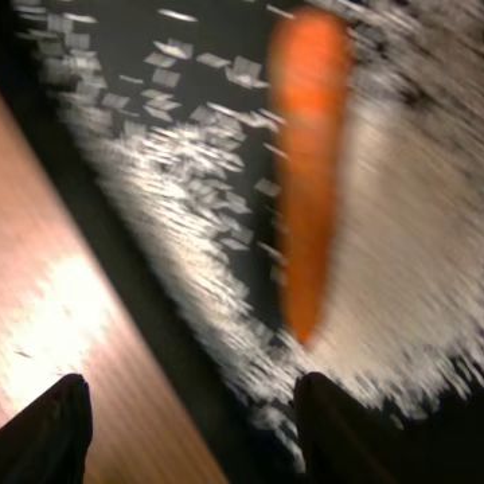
Query: How far in front of the tool tip does the rice grains at (428, 230) sit along the gripper's pointing direction, ignoring sideways offset?
[1] 5.8 cm
[2] 3.7 cm
[3] 9.3 cm
[4] 2.3 cm
Result: 3
Query: If I'm the end effector, what's the offset to the carrot at (313, 160) from my fingertips?
[1] right by 5.3 cm, up by 2.3 cm, forward by 10.8 cm
[2] left by 5.3 cm, up by 2.3 cm, forward by 10.8 cm
[3] right by 5.3 cm, down by 2.3 cm, forward by 10.8 cm
[4] left by 5.3 cm, down by 2.3 cm, forward by 10.8 cm
Result: 1
Query: In this wrist-cam shot, is the rice grains at (428, 230) right of the fingers?
[1] Yes
[2] No
Result: 1
